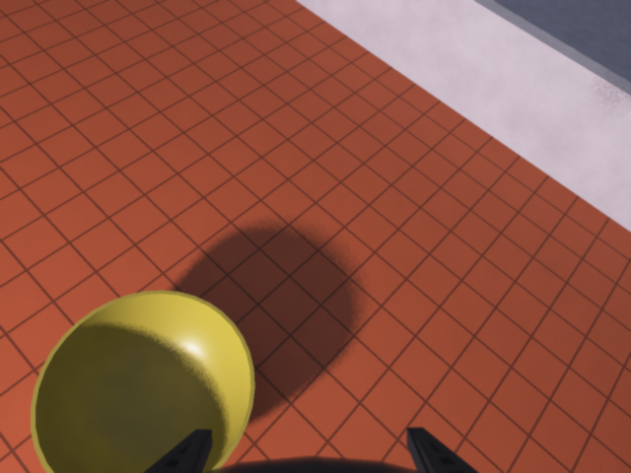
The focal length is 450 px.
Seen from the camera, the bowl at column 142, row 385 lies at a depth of 365 millimetres.
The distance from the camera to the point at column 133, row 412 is 354 millimetres.
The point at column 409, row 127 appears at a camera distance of 568 millimetres.
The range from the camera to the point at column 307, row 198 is 489 millimetres.
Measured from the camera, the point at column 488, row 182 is 538 millimetres away.
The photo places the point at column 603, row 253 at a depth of 507 millimetres.
